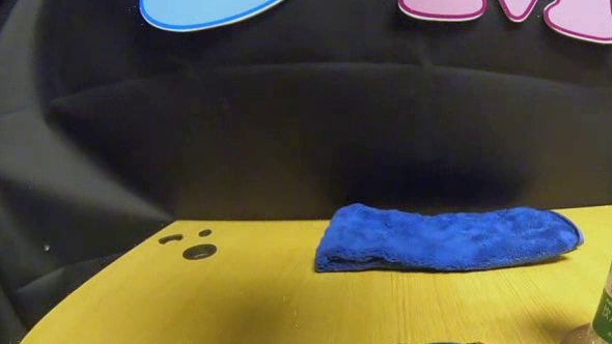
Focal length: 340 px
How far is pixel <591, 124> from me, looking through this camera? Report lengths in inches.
13.9 inches.
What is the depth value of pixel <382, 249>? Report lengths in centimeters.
37.9 centimeters.
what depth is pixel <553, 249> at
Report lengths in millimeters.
292 millimeters.
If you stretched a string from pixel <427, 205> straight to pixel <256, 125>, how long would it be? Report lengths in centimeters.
28.5 centimeters.
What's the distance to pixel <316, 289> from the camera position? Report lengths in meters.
0.350 meters.
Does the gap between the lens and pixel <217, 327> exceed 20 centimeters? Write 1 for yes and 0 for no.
1
